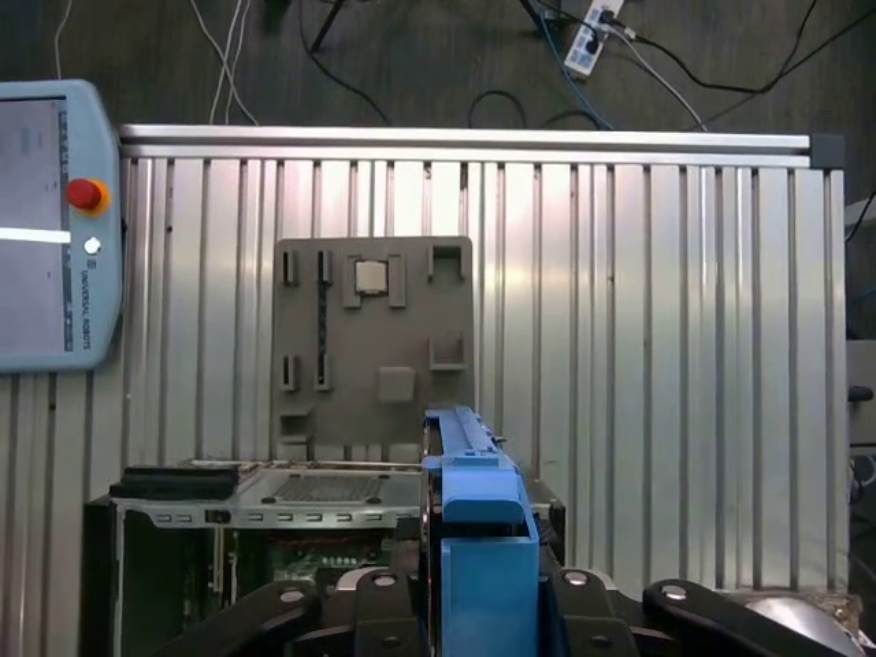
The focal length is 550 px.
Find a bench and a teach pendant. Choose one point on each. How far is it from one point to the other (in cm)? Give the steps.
Bench: pixel (657, 344), depth ≈ 58.4 cm
Teach pendant: pixel (41, 226), depth ≈ 54.9 cm
Offset across the image ≈ 65.3 cm
Depth offset = 58.4 − 54.9 = 3.5 cm
Total distance = √(offset across the image² + depth offset²) = √(65.3² + 3.5²) = 65.4 cm
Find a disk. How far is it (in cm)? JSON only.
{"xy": [472, 472], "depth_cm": 13.1}
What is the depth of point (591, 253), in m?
0.589
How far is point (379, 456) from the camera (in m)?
0.570
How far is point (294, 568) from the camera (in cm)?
55.1
